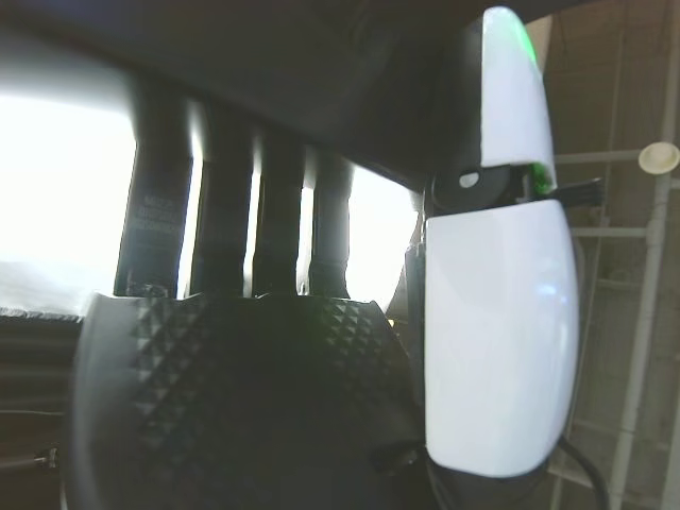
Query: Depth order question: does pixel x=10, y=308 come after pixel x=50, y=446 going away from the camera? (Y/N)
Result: N.
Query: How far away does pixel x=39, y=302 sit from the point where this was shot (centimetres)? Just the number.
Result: 29.6
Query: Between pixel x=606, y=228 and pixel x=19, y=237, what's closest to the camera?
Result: pixel x=19, y=237
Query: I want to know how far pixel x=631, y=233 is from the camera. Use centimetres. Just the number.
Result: 177.5
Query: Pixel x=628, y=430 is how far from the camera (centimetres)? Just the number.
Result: 152.1
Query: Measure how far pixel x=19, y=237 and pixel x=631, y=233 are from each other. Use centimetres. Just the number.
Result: 227.9
